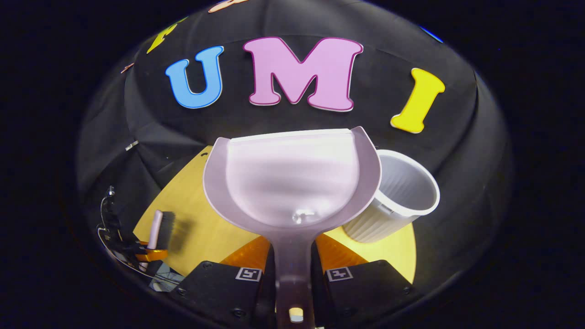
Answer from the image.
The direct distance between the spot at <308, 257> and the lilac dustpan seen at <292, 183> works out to 4 inches.
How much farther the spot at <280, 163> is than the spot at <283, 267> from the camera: 4 inches.
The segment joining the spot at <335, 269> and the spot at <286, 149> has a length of 6 inches.
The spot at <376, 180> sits 5 inches from the camera.
